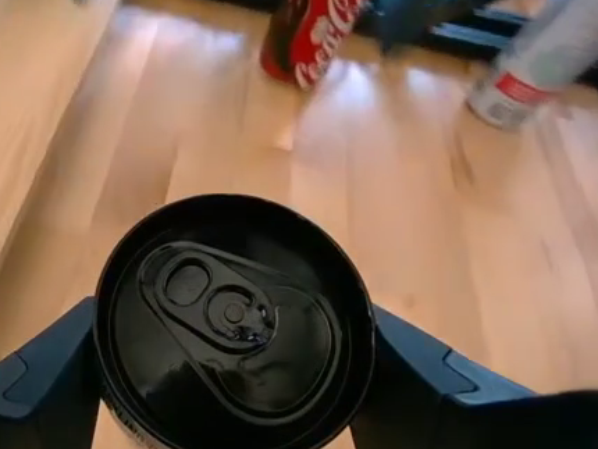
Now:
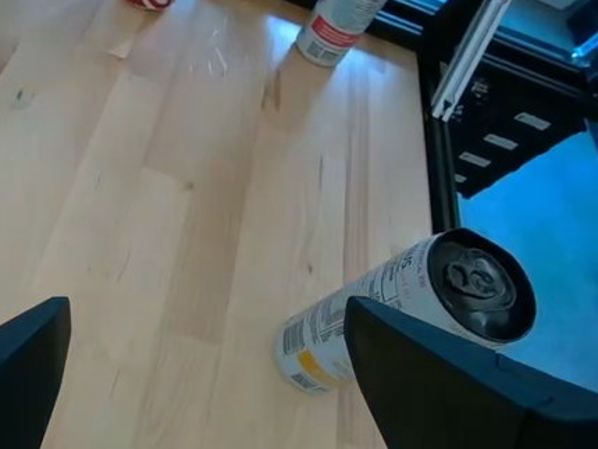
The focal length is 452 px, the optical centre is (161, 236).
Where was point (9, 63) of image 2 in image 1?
[174, 173]
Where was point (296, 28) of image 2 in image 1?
[463, 86]
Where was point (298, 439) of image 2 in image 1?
out of view
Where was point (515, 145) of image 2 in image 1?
out of view
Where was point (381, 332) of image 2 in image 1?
on the gripper
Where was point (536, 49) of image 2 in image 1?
out of view
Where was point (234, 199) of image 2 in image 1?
[465, 311]
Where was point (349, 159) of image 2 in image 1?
[576, 237]
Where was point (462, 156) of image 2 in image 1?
out of view
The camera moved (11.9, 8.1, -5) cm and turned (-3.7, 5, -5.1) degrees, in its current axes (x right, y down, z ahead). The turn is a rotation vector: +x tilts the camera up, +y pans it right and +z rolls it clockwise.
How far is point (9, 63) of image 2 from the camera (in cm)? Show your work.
Match in image 1: (174, 173)
Lens distortion: small
Without the rotation = (174, 173) rotated by (3.7, -5, 5.1) degrees = (141, 143)
Shift in x = 141 - 9 = 132 px
Pixels from centre = 141 - 161 = -20 px
Depth = (focal length × move right - pixels from centre × move ahead) / shift = (452 × 11.9 - (-20) × (-5)) / 132 = (5378.8 - 100) / 132 = 5278.8 / 132 = 40.0 cm
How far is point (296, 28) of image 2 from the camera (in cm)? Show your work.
Match in image 1: (463, 86)
Lens distortion: small
Without the rotation = (463, 86) rotated by (3.7, -5, 5.1) degrees = (427, 87)
Shift in x = 427 - 296 = 131 px
Pixels from centre = 427 - 161 = 266 px
Depth = (focal length × move right - pixels from centre × move ahead) / shift = (452 × 11.9 - 266 × (-5)) / 131 = (5378.8 - (-1330)) / 131 = 6708.8 / 131 = 51.2 cm
